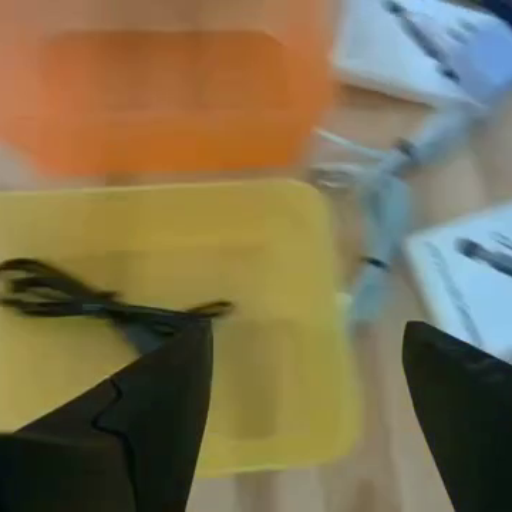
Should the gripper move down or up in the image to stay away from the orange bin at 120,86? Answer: down
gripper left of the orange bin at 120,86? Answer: No.
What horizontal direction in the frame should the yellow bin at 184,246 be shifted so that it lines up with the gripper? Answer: right
